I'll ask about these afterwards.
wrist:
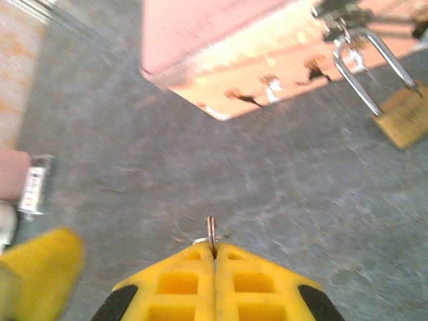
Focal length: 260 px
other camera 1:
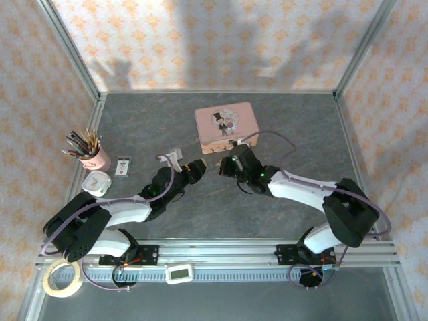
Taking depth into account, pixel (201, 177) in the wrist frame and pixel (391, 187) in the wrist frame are 0.14 m apart.
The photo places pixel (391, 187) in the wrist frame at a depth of 0.16 m.
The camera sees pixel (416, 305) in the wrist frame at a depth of 0.14 m.
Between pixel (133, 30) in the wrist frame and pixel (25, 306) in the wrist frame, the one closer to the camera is pixel (25, 306) in the wrist frame.
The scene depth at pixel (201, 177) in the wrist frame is 0.24 m.
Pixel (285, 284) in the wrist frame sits 0.06 m from the camera.
